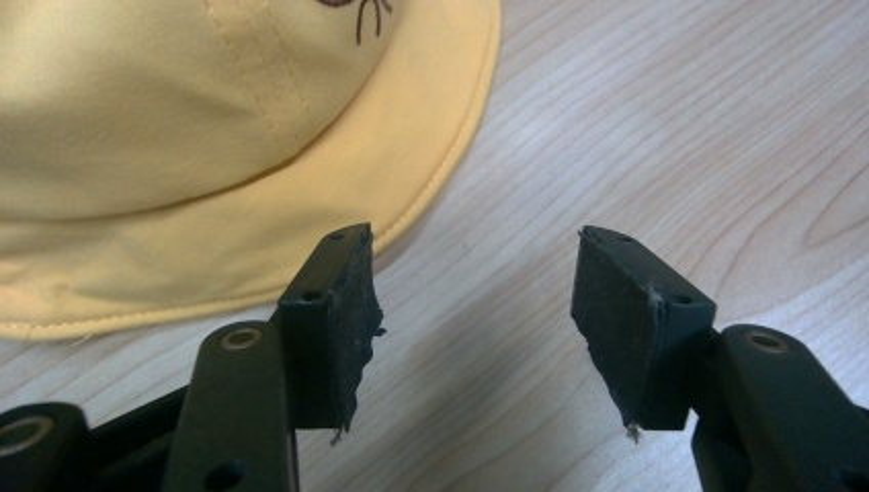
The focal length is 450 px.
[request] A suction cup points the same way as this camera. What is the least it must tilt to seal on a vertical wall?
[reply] 68 deg
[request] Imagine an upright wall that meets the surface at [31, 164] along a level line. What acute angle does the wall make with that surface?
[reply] 10 deg
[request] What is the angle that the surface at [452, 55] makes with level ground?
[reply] 38 deg
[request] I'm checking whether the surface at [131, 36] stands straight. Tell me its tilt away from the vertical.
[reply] 36 deg
